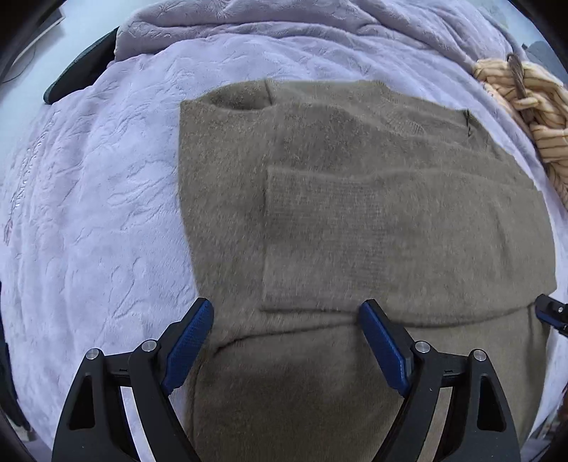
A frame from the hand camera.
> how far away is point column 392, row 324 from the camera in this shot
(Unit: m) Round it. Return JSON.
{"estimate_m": 0.08}
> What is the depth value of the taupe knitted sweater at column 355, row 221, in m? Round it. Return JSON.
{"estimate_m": 0.12}
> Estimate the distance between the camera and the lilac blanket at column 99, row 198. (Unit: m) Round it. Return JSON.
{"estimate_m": 0.13}
